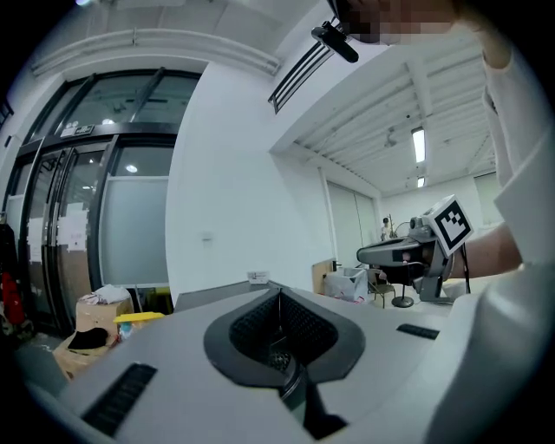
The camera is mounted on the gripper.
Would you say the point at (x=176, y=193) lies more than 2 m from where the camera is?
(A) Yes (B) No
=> B
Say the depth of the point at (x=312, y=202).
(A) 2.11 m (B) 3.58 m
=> A
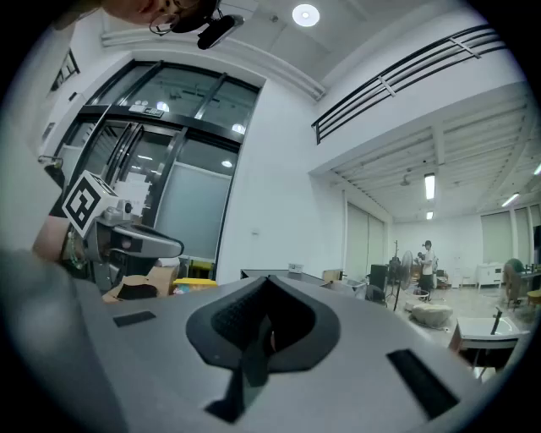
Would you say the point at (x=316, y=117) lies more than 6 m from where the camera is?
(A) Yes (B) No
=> B
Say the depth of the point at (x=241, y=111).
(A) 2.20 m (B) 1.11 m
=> A
